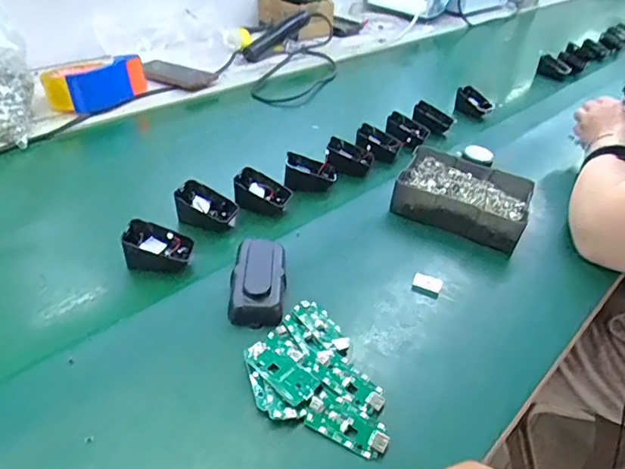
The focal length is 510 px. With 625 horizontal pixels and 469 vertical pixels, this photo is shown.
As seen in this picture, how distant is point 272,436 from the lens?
39.0 centimetres

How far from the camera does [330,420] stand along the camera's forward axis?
1.315 feet

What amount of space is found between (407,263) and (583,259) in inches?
9.23

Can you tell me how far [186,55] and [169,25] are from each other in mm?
78

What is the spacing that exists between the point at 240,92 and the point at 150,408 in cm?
70.7

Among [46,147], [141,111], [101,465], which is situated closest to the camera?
[101,465]

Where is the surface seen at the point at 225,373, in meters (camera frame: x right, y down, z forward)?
(-0.071, 0.114, 0.423)

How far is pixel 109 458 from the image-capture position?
0.361 m

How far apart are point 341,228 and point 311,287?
0.418ft

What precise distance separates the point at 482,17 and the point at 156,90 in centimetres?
157.5

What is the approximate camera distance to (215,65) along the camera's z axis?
3.510 feet

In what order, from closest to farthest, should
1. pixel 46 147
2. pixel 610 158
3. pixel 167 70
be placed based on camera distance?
pixel 610 158, pixel 46 147, pixel 167 70

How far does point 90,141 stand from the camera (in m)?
0.816

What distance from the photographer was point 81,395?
0.395 metres

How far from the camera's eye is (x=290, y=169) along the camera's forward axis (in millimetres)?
675

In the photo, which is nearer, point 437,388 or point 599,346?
point 437,388

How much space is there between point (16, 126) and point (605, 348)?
2.914 ft

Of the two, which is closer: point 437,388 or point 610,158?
point 437,388

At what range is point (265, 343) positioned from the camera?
45.1cm

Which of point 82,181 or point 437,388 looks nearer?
point 437,388

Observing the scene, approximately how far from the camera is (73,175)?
31.46 inches

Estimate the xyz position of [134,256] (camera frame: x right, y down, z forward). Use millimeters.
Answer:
(-179, 22, 516)

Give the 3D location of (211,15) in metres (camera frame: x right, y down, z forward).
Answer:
(-0.228, -0.495, 1.161)
